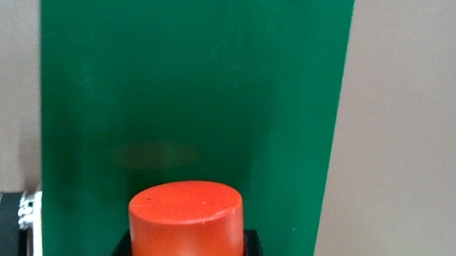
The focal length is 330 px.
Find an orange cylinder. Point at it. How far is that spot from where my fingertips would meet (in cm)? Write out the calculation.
Where the fingertips would meet: at (191, 247), depth ≈ 16.4 cm
Orange cylinder: at (186, 223), depth ≈ 11.2 cm
Forward = object depth - fingertip depth = 11.2 - 16.4 = -5.2 cm
Right of the fingertips ≈ 0.1 cm
Down from the fingertips ≈ -2.8 cm
Distance = √(forward² + right² + down²) = √((-5.2)² + 0.1² + (-2.8)²) = 5.9 cm
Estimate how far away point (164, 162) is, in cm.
15.9
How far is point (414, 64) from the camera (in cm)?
28.8
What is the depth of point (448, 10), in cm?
28.8
